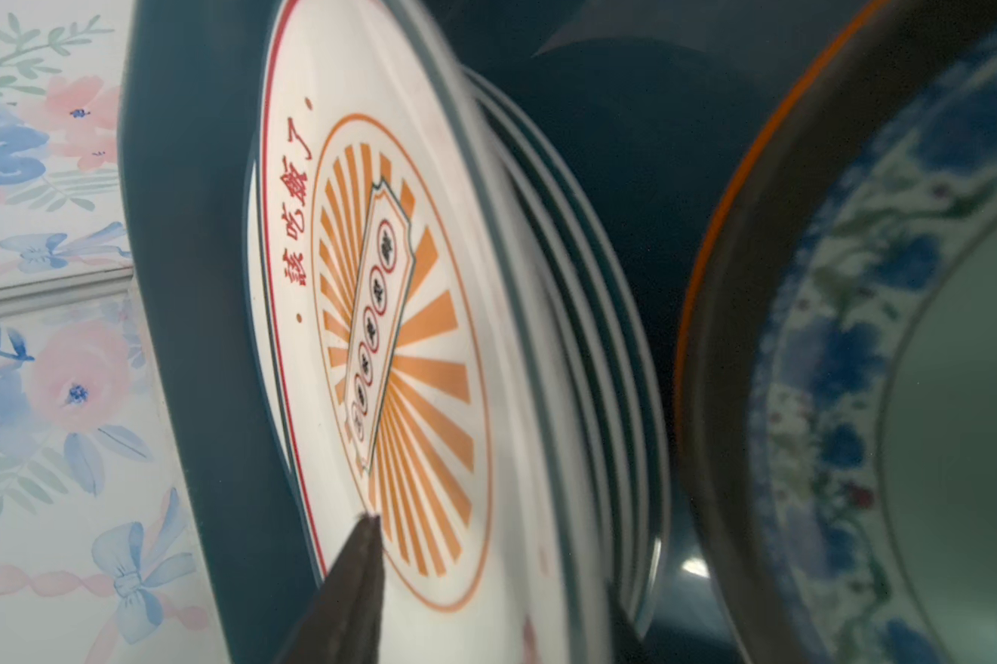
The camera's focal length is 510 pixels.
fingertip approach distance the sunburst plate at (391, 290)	47mm.
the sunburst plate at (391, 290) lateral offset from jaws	17mm to the left.
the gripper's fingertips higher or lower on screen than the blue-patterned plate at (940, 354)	Lower.
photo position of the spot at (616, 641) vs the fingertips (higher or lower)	Lower.
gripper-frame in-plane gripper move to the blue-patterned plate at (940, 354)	65mm to the right, then 46mm up.
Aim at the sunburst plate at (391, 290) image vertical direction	Up.
